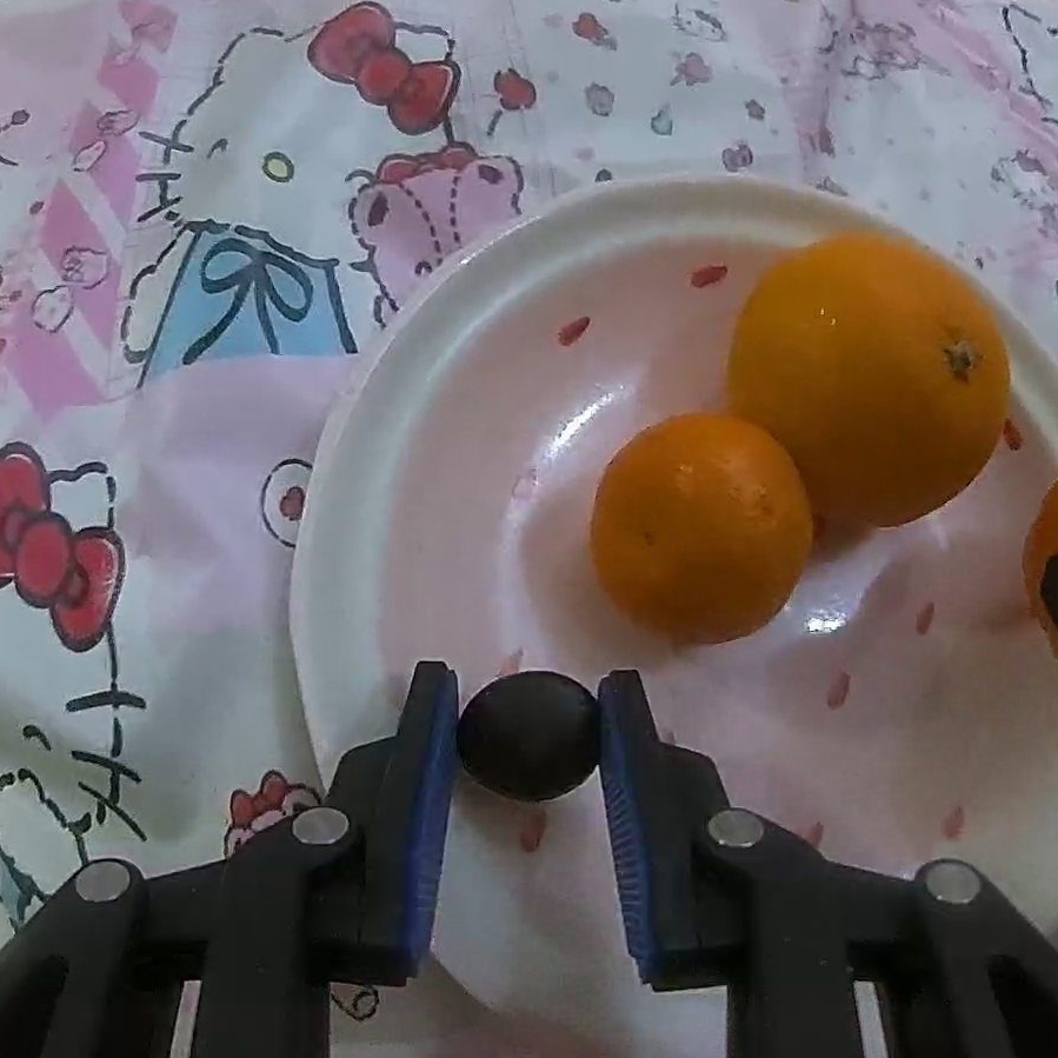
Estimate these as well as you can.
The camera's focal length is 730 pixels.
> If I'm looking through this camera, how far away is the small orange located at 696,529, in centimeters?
12 cm
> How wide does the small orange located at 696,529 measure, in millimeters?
41 mm
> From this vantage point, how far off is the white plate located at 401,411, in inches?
6 in
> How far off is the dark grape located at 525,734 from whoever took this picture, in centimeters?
11 cm
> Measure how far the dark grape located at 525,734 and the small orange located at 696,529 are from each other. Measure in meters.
0.05 m
